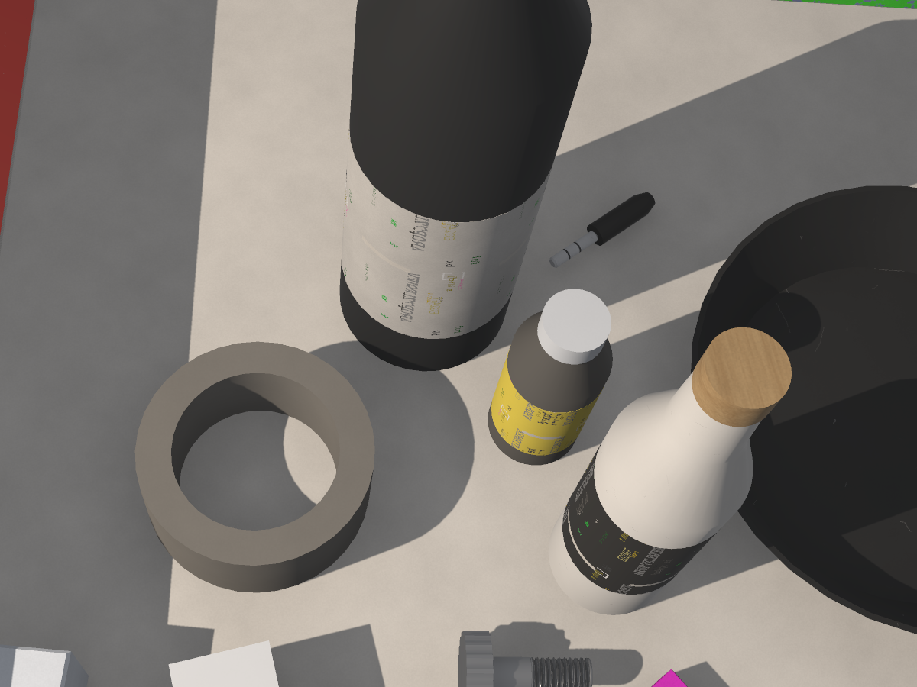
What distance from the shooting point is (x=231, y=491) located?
0.669 m

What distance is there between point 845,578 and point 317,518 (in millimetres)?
263

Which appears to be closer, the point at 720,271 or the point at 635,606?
the point at 635,606

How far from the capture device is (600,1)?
815mm

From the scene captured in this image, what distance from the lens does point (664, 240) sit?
0.752 metres

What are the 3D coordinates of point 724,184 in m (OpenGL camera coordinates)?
(0.149, 0.089, -0.771)

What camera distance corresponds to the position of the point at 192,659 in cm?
59.1

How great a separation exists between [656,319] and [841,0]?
34.5 cm

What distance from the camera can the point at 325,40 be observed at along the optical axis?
783 mm

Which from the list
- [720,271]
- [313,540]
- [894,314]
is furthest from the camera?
[894,314]

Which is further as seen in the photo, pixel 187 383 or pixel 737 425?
pixel 187 383

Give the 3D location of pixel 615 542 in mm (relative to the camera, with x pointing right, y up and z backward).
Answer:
(65, -83, -573)

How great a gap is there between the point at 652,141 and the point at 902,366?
18.4 cm

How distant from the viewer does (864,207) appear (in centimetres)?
73.1

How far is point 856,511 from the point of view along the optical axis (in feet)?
2.276

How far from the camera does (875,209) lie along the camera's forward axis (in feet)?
2.403

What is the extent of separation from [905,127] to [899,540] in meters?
0.252

